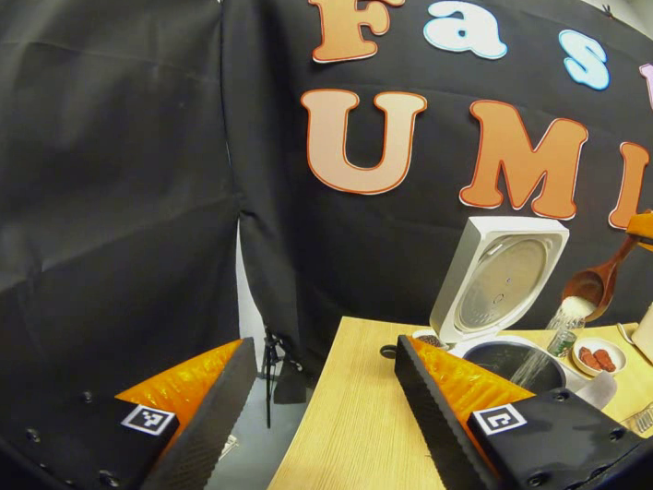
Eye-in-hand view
Quick one: depth of point <409, 419>?
A. 45.2 cm B. 89.8 cm C. 178.2 cm
Answer:
A. 45.2 cm
Please compute the straight-line distance between point <335, 270> and point <409, 419>.
A. 57.0 cm B. 27.2 cm
Answer:
A. 57.0 cm
Now determine: point <367, 384> or point <262, 362>, which is farther from the camera?
A. point <262, 362> B. point <367, 384>
Answer:
A. point <262, 362>
distance point <367, 384> and point <124, 253>
A. 57.4 cm B. 38.5 cm
Answer:
A. 57.4 cm
Which is further off, point <124, 253> or point <314, 307>?
A. point <314, 307> B. point <124, 253>
Answer:
A. point <314, 307>
